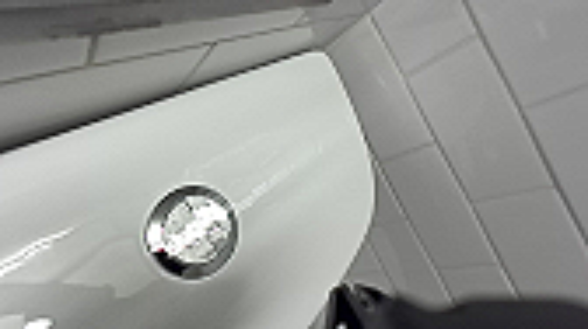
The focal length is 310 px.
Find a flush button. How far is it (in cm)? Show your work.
Pixel: (190, 232)
Endpoints: (162, 262), (224, 200)
Span in pixels = sqrt((224 - 162)**2 + (262 - 200)**2) = 88 px
Real span ~ 5.5 cm
Distance from the camera = focal length * real span / span in pixels = 310 * 5.5 / 88 = 19.4 cm
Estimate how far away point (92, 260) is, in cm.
16.4
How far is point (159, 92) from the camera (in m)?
0.221
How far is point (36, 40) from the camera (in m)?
0.116
